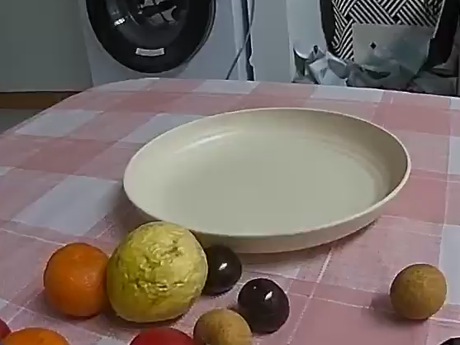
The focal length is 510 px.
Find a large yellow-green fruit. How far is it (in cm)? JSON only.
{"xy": [157, 270], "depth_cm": 22.3}
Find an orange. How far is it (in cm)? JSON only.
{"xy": [76, 279], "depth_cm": 23.6}
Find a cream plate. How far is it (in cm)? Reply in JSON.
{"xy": [266, 178], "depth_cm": 36.1}
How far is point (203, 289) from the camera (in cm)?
25.3
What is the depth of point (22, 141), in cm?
51.5
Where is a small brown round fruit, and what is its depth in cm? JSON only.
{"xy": [223, 337], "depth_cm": 20.4}
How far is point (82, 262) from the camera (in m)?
0.241
